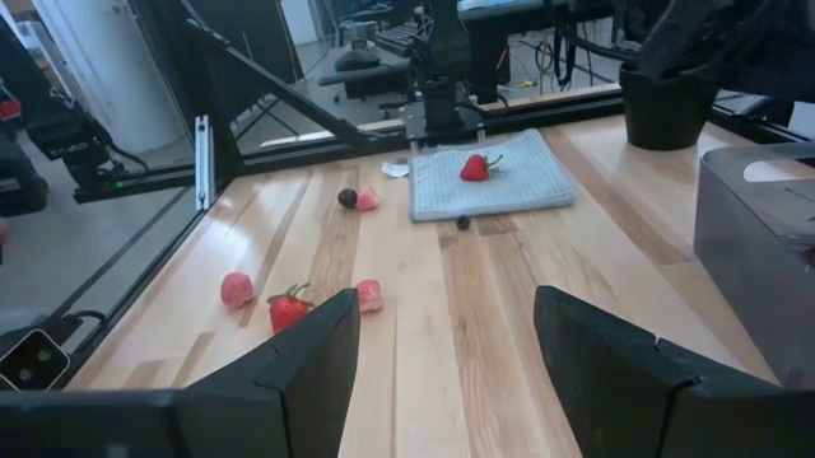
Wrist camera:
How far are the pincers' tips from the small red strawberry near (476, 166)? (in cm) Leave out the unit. 41.6
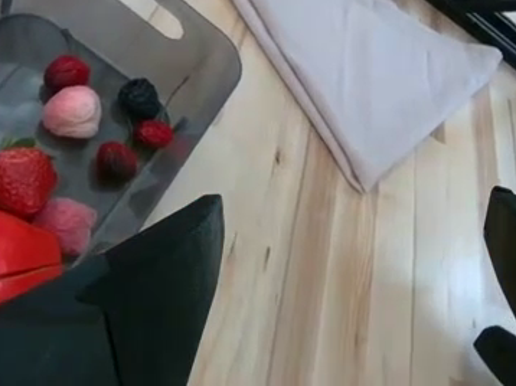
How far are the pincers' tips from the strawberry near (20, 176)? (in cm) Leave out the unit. 18.2
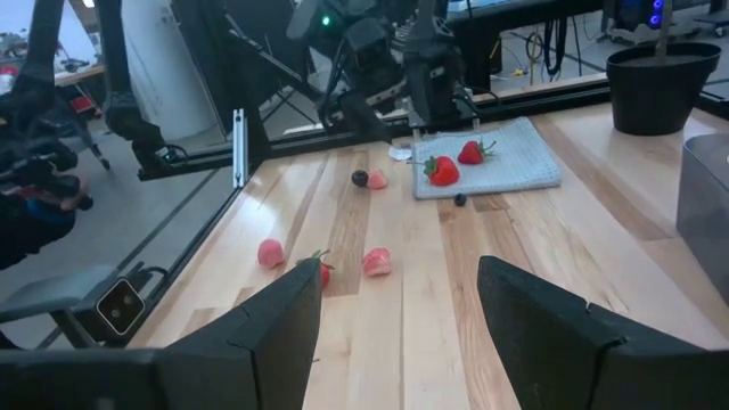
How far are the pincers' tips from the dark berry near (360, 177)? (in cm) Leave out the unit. 44.0
